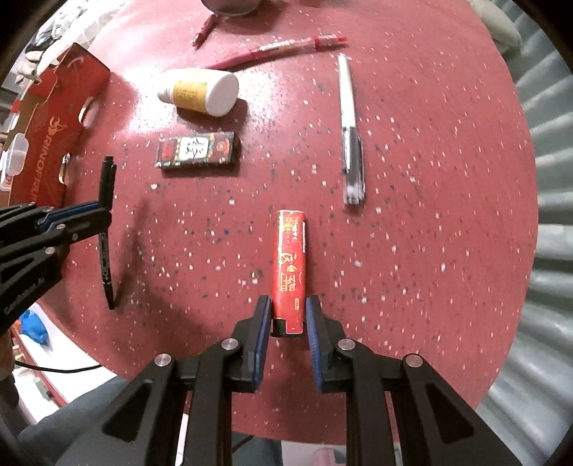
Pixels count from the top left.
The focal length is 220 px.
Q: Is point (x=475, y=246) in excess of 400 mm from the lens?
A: No
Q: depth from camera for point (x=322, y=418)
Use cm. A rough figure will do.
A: About 16 cm
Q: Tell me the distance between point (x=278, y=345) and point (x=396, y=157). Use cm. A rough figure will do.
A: About 17 cm
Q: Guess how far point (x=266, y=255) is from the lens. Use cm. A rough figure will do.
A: About 16 cm
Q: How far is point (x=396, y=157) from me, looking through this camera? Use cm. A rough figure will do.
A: About 15 cm
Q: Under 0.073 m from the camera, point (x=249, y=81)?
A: No
